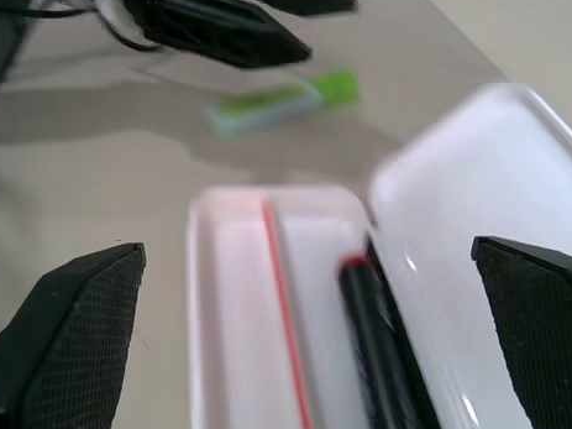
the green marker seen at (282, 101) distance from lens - 33.5cm.
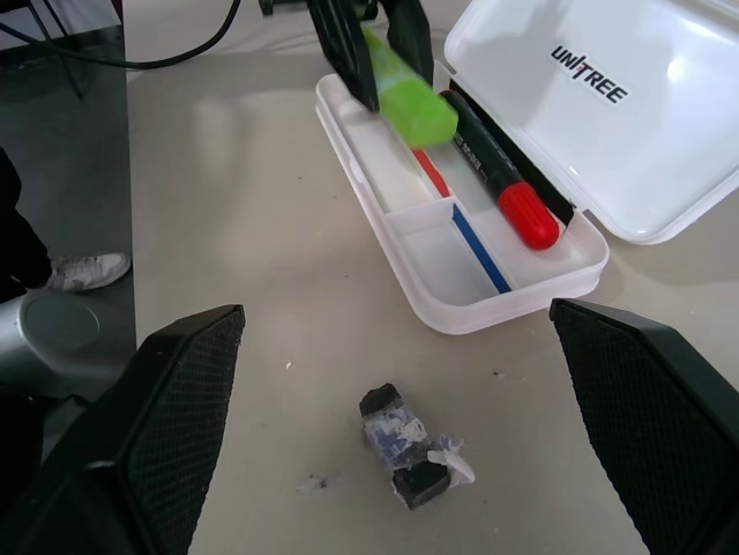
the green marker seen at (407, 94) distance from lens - 23.7cm.
